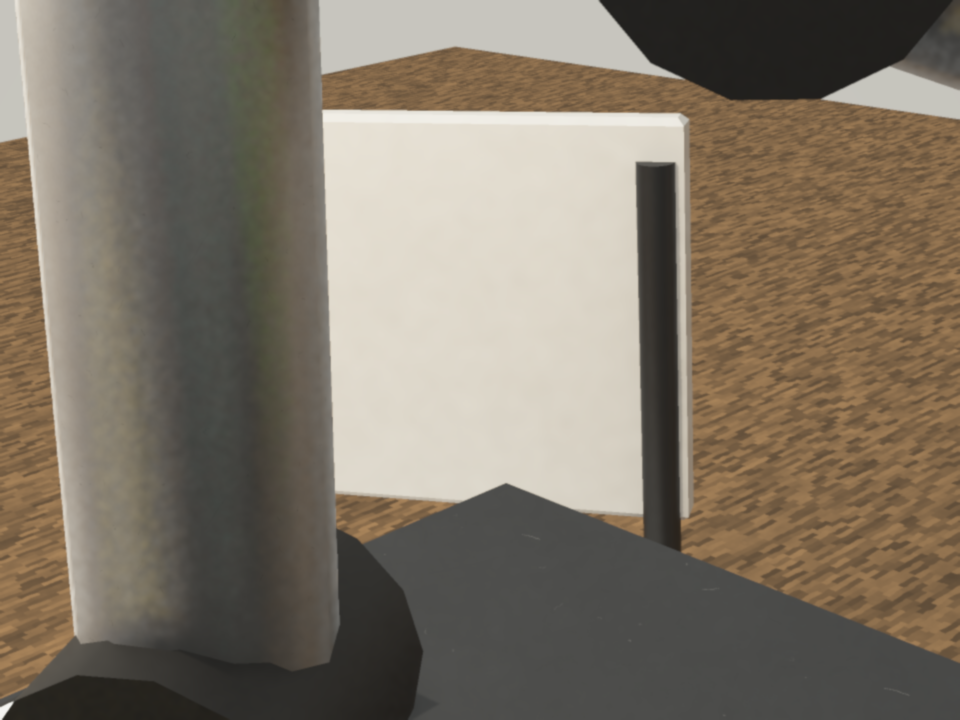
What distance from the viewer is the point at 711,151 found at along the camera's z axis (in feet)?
15.25

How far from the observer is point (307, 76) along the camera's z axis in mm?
391

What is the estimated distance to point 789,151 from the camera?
4.61m

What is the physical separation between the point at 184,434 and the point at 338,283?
91.5cm

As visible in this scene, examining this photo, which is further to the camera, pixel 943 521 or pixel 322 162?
pixel 943 521

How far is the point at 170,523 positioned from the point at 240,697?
4.4 cm

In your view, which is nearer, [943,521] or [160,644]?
[160,644]

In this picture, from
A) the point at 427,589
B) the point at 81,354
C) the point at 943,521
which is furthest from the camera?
the point at 943,521

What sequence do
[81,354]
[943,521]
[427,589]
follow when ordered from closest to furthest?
[81,354]
[427,589]
[943,521]

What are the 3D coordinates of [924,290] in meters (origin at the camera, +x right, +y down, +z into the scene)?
(0.882, -0.138, 3.479)

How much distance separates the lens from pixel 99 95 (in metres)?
0.37

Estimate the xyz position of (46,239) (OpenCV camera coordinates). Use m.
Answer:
(-0.098, -0.027, 0.396)

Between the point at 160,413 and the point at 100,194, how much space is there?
0.169 feet

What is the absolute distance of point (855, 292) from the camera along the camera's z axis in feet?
11.45

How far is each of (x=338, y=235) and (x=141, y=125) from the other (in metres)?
0.93

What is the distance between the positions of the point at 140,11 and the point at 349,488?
1.02m

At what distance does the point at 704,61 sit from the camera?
0.39m

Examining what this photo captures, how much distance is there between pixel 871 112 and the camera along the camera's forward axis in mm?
4984

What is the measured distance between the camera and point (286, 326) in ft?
1.32

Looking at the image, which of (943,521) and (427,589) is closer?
(427,589)

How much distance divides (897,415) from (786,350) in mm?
357

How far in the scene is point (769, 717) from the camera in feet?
2.47

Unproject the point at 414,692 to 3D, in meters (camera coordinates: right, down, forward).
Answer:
(-0.019, 0.095, 0.499)
